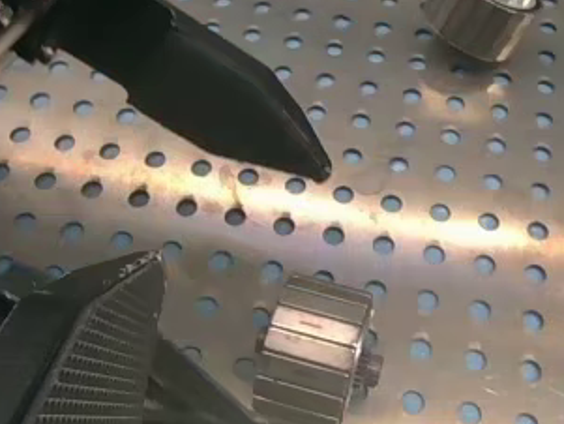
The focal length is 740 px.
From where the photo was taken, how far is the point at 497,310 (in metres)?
0.213

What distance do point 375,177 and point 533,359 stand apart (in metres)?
0.075

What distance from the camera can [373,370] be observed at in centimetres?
18.6

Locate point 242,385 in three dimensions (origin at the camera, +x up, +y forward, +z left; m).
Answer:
(-0.046, 0.199, 0.010)

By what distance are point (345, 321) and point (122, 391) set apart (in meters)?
0.088

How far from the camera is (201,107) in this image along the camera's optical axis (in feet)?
0.667

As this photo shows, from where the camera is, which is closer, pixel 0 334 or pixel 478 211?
pixel 0 334

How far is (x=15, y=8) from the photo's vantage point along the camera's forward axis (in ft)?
0.449

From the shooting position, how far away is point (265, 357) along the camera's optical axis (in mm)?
172

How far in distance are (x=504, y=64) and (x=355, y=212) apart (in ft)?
0.304

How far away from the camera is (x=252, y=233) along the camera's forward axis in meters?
0.223

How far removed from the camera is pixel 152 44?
0.609ft

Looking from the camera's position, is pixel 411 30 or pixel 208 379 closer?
pixel 208 379

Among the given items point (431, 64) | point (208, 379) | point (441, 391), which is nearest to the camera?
point (208, 379)

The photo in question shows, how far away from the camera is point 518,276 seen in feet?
0.721

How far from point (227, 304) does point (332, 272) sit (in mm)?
32

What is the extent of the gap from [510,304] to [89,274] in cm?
15.5

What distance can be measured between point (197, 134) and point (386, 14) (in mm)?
113

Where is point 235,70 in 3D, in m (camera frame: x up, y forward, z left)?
(0.037, 0.193, 0.012)

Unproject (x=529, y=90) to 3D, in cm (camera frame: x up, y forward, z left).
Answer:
(4.5, 26.5, -9.1)

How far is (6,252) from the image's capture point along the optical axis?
219mm

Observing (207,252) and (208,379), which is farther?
(207,252)

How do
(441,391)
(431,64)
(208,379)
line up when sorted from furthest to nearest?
(431,64)
(441,391)
(208,379)
